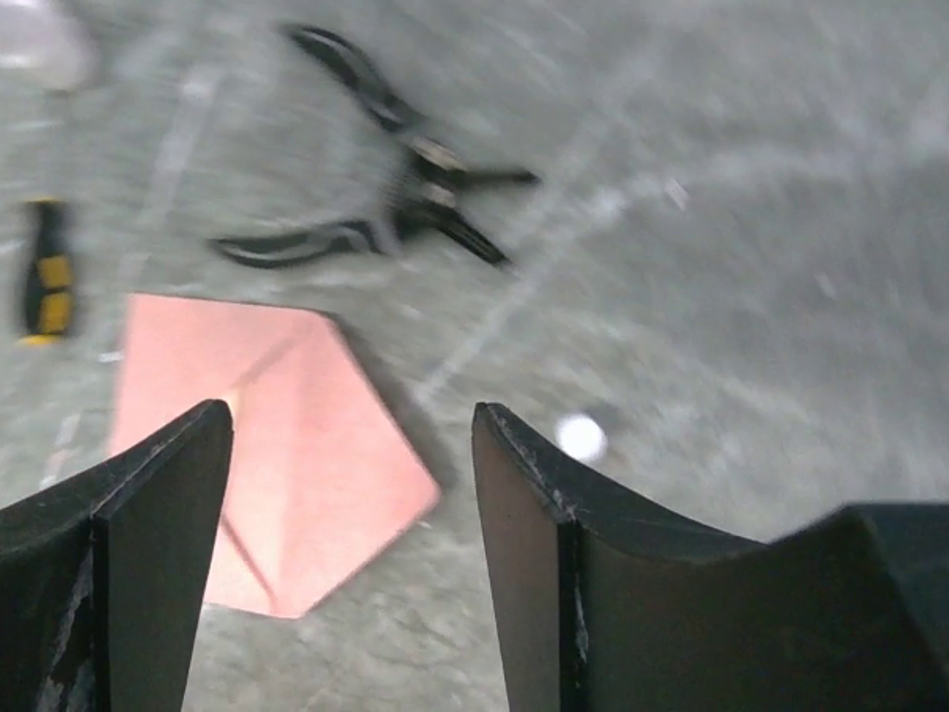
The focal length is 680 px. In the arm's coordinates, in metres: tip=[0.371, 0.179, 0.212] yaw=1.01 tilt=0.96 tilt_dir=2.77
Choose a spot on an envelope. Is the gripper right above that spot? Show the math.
Envelope: at (330, 484)
Where the gripper would land: (474, 394)
Gap right in the image ≈ -0.072 m
Gap up in the image ≈ -0.047 m
Image right, in the arm's axes = (cos(yaw), sin(yaw)) = (cos(1.01), sin(1.01)) = (0.532, 0.847)
Image up, in the arm's axes = (-sin(yaw), cos(yaw)) = (-0.847, 0.532)
Move = gap right × image right + gap up × image up = -0.072 × (0.532, 0.847) + (-0.047) × (-0.847, 0.532) = (0.002, -0.086) m
Goal = tip + move = (0.371, 0.179) + (0.002, -0.086) = (0.373, 0.093) m
Length of the move = √(0.002² + (-0.086)²) = 0.086 m
Lined up (within 0.02 m)? 0.086 ≥ 0.02, so no
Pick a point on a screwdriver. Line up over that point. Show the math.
Screwdriver: at (49, 267)
Where the gripper would land: (474, 394)
Gap right in the image ≈ -0.238 m
Gap up in the image ≈ 0.070 m
Image right, in the arm's axes = (cos(yaw), sin(yaw)) = (cos(1.01), sin(1.01)) = (0.532, 0.847)
Image up, in the arm's axes = (-sin(yaw), cos(yaw)) = (-0.847, 0.532)
Move = gap right × image right + gap up × image up = -0.238 × (0.532, 0.847) + 0.070 × (-0.847, 0.532) = (-0.186, -0.164) m
Goal = tip + move = (0.371, 0.179) + (-0.186, -0.164) = (0.185, 0.015) m
Length of the move = √((-0.186)² + (-0.164)²) = 0.248 m
Lined up already (within 0.02 m)? 0.248 ≥ 0.02, so no
